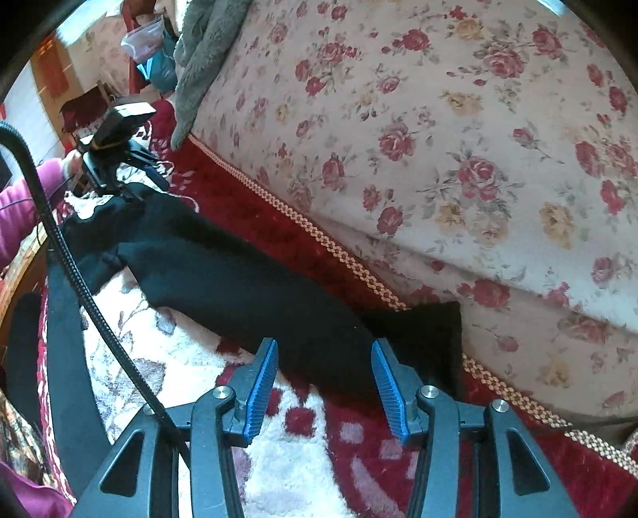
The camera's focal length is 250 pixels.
Q: distance between the surface at 172,165 and the surface at 215,177? Measure in centimetres. Reply in plain English.
=> Roughly 21.7 centimeters in a straight line.
I want to know how far the surface at 228,334 is from the camera. Measure in centimetres. Reply in plain English.
=> Its depth is about 17.8 centimeters.
Can you tell me which is farther away, the surface at 425,171 or the surface at 411,272? Reply in plain English.
=> The surface at 411,272 is further away.
